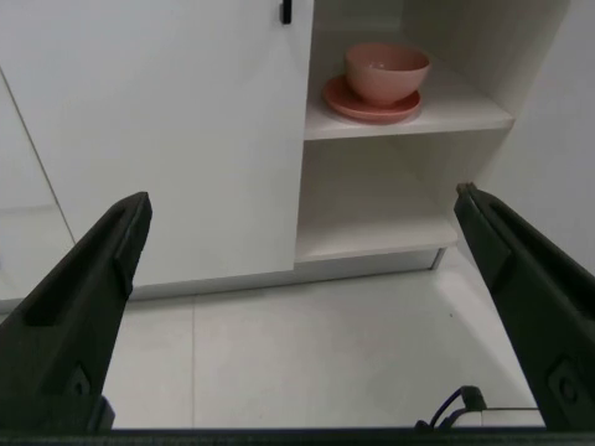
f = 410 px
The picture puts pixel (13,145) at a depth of 21.5 in.
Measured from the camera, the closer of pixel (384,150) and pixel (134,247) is pixel (134,247).
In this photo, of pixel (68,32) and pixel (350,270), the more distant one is pixel (350,270).
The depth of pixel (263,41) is 20.7 in.
